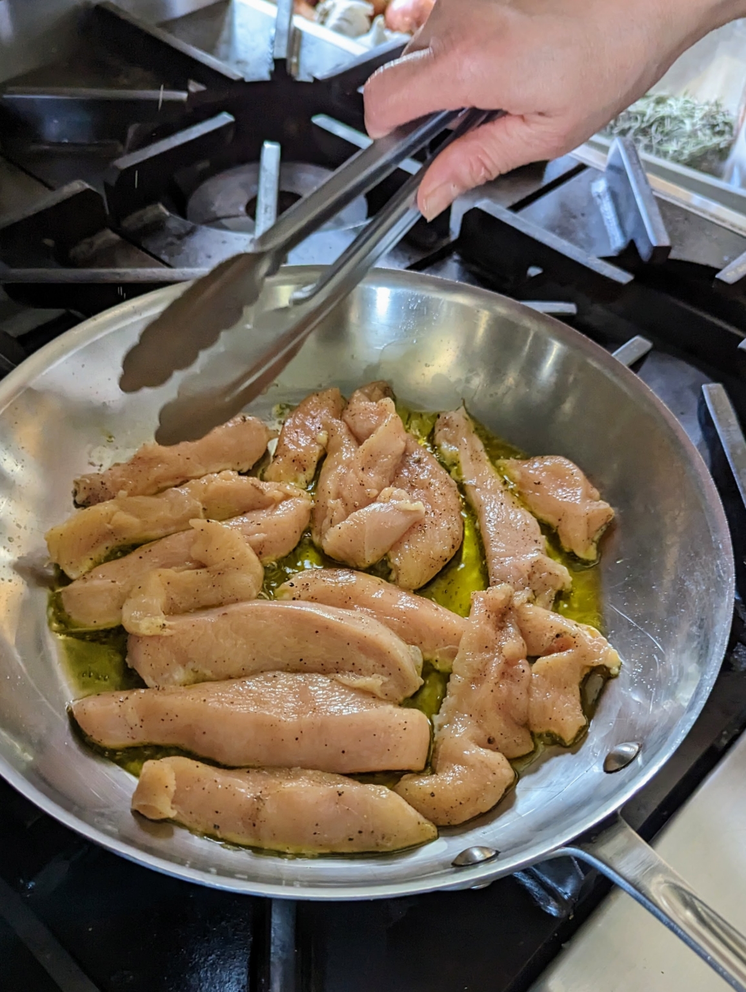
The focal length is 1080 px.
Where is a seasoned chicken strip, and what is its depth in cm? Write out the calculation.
Pixel: (264, 722)
Endpoints: (71, 707), (428, 734)
Size in the image = √((428 − 71)² + (734 − 707)²) = 358 px
Physical size ≈ 13.8 cm
Depth = focal length × physical size / size in the image = 1080 × 13.8 / 358 = 41.6 cm
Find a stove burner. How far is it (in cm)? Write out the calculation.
Pixel: (244, 190)
Endpoints: (188, 201), (364, 197)
Size in the image = √((364 − 188)² + (201 − 197)²) = 176 px
Physical size ≈ 10.0 cm
Depth = focal length × physical size / size in the image = 1080 × 10.0 / 176 = 61.4 cm
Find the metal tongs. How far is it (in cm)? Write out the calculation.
Pixel: (259, 265)
Endpoints: (155, 434), (483, 110)
Size in the image = √((483 − 155)² + (434 − 110)²) = 461 px
Physical size ≈ 18.9 cm
Depth = focal length × physical size / size in the image = 1080 × 18.9 / 461 = 44.3 cm
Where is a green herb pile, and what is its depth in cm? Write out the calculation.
Pixel: (677, 130)
Endpoints: (616, 117), (732, 142)
Size in the image = √((732 − 616)² + (142 − 117)²) = 119 px
Physical size ≈ 8.7 cm
Depth = focal length × physical size / size in the image = 1080 × 8.7 / 119 = 79.0 cm
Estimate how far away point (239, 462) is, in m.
0.513
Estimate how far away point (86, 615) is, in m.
0.447
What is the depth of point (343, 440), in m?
0.511
